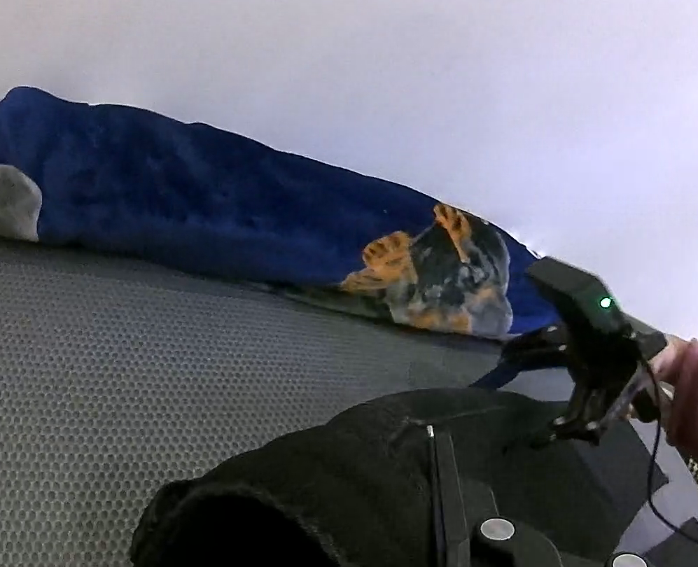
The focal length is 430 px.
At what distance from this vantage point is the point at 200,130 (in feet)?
0.90

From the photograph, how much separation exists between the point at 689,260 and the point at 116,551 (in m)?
1.00

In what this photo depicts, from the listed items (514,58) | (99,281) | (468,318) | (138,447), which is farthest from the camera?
(468,318)

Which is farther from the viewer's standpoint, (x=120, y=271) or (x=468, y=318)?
(x=468, y=318)

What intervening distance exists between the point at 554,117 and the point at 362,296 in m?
0.29

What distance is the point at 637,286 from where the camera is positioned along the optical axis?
0.70 meters

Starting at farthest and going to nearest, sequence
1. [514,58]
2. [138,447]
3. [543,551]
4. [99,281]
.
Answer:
1. [514,58]
2. [99,281]
3. [138,447]
4. [543,551]

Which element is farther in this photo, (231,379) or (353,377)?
(353,377)

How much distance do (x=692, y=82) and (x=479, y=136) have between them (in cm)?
35.3

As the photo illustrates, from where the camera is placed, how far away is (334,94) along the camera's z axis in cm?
34.7

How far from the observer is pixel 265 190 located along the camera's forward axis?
0.969ft

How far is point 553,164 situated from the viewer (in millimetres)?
457

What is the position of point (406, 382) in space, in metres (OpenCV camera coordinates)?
(0.050, 0.087, 0.371)

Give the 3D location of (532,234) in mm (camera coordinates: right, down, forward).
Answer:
(236, -68, 524)

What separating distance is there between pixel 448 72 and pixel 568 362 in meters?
0.28

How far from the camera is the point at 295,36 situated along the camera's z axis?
30.6 centimetres

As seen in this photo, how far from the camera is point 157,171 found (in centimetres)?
25.7

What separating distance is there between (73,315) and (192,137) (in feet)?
0.46

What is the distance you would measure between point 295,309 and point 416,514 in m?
0.29

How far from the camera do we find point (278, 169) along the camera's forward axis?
30.1cm

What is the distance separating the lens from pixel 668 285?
0.74 m

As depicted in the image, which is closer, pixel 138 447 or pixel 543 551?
pixel 543 551

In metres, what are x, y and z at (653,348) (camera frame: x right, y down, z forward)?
(0.238, 0.047, 0.275)
